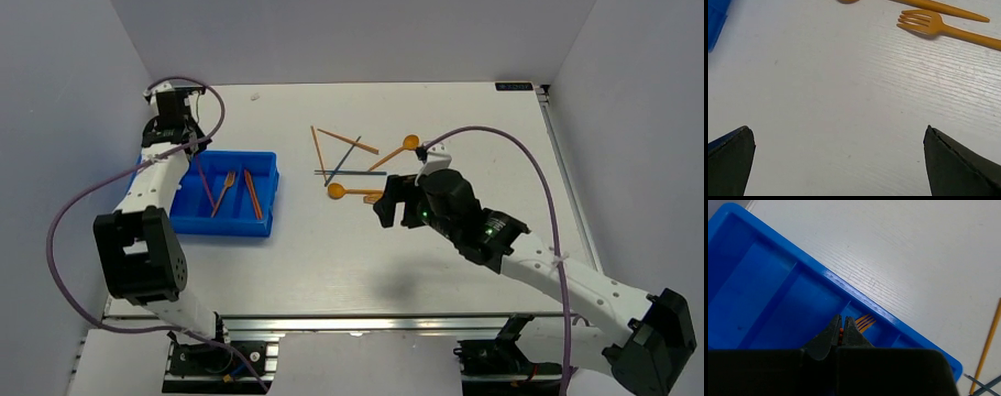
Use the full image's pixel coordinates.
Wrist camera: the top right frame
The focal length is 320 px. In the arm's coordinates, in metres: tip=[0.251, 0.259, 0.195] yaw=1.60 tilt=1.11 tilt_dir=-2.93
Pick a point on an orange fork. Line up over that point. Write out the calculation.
Orange fork: at (982, 38)
Where the gripper would land: (907, 149)
Gap right in the image ≈ 0.075 m
Gap up in the image ≈ 0.104 m
Image right, in the arm's axes = (cos(yaw), sin(yaw)) = (cos(1.60), sin(1.60)) = (-0.029, 1.000)
Image up, in the arm's axes = (-sin(yaw), cos(yaw)) = (-1.000, -0.029)
Move = gap right · image right + gap up · image up = 0.075 · (-0.029, 1.000) + 0.104 · (-1.000, -0.029) = (-0.106, 0.072) m
New position = tip + move = (0.251, 0.259) + (-0.106, 0.072) = (0.145, 0.331) m
Length of the move = √((-0.106)² + 0.072²) = 0.128 m
Lined up before the move (within 0.02 m)? 0.128 ≥ 0.02, so no
